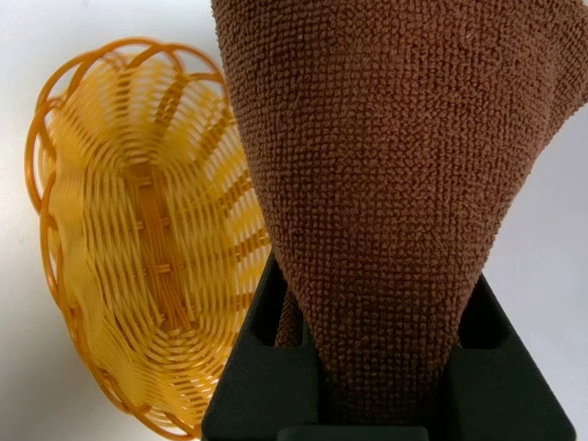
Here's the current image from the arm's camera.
Question: the depth at the spot at (73, 134)?
Answer: 20.3 centimeters

Question: Distance of the spot at (22, 93) relative to the yellow basket at (147, 232)? If it isn't there, say "missing".
Answer: 9.2 centimeters

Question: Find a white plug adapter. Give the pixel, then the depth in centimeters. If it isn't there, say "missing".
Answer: missing

